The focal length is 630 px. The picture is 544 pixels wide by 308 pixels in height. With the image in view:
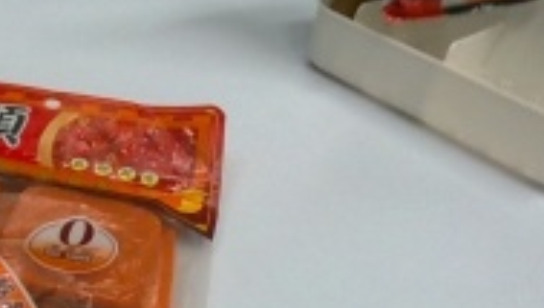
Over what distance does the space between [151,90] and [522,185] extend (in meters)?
0.255

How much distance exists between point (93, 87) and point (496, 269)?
252 mm

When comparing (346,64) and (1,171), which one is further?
(346,64)

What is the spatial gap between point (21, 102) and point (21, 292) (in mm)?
144

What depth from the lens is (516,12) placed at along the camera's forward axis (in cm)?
52.4

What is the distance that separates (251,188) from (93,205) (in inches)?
4.03

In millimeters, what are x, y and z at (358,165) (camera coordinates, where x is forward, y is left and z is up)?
(395, -52, -7)

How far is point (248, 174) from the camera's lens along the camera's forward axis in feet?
1.152

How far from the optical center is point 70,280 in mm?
219

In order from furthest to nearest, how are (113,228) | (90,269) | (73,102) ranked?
1. (73,102)
2. (113,228)
3. (90,269)

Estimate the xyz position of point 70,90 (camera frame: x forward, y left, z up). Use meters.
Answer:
(0.369, 0.123, 0.039)

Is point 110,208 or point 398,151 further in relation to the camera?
point 398,151

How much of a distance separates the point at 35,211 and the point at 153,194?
6.0 cm

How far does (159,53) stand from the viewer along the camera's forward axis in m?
0.447

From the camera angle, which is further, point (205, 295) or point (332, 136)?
point (332, 136)

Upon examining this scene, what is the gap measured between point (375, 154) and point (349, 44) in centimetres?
9.8

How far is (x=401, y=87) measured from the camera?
0.460 meters

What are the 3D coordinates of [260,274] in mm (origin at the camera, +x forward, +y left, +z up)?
(286, 6, -55)

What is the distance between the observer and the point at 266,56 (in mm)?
498

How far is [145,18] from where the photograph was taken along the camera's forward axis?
1.614ft

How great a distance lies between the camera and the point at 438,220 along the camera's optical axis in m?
0.370

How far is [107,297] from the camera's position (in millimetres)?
222

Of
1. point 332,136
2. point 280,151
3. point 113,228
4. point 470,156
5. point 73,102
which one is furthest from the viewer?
point 470,156
